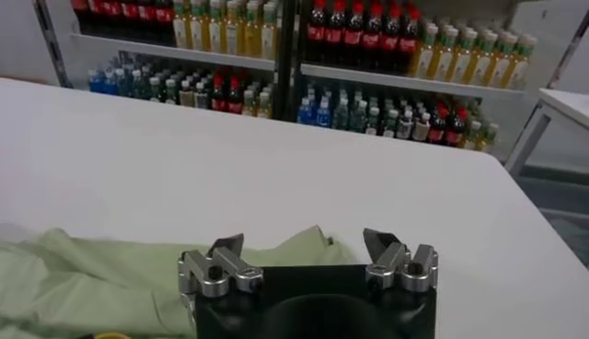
How far away from the viewer does point (482, 13) sit?
Options: 2.61 metres | 1.36 metres
1.36 metres
What depth does the camera see point (126, 159) at?
Options: 0.29 metres | 0.19 metres | 0.45 metres | 0.69 metres
0.45 metres
Point (200, 21) from point (308, 80), distance?
Options: 0.30 metres | 0.17 metres | 0.53 metres | 0.09 metres
0.53 metres
How far does point (200, 21) lie from the point of view of this shot?
Options: 5.50 metres | 2.58 metres | 1.21 metres
1.21 metres
Between point (126, 159) and point (482, 13), what's the distance?
Options: 1.60 metres | 0.82 metres
1.60 metres
Looking at this photo, what's the depth of point (320, 116)?
Options: 2.04 metres | 1.32 metres
1.32 metres
Guess how far point (462, 18) is from the lens.
Options: 2.84 metres | 1.38 metres
1.38 metres
